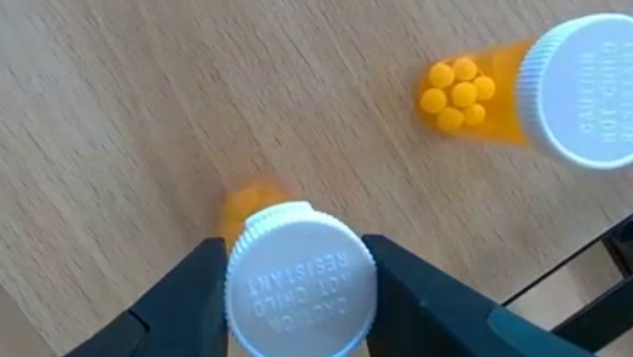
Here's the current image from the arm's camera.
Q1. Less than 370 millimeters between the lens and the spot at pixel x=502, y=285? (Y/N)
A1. Y

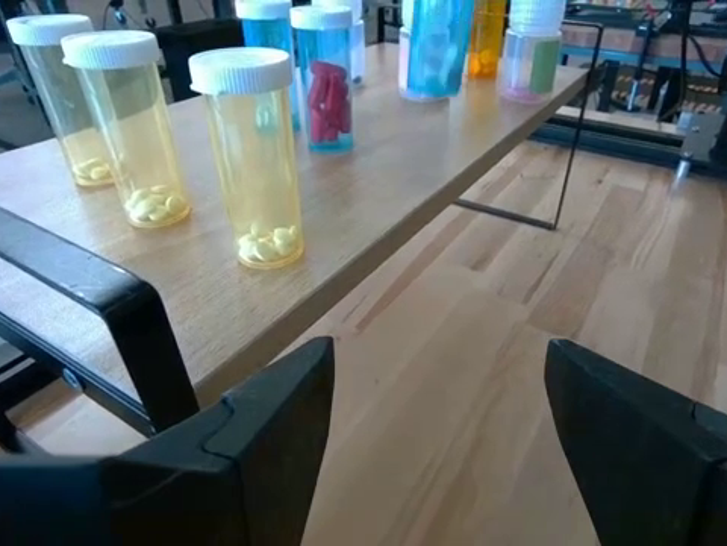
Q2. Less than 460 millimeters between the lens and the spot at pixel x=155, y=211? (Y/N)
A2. Y

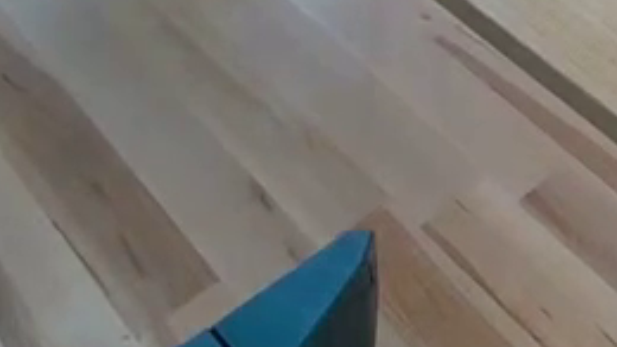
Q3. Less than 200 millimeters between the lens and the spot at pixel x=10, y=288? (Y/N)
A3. N

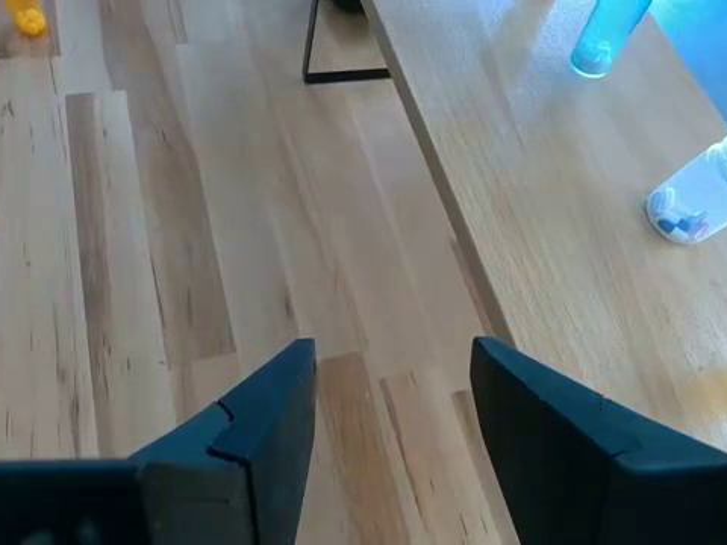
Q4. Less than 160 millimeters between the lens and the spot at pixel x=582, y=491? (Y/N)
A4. Y

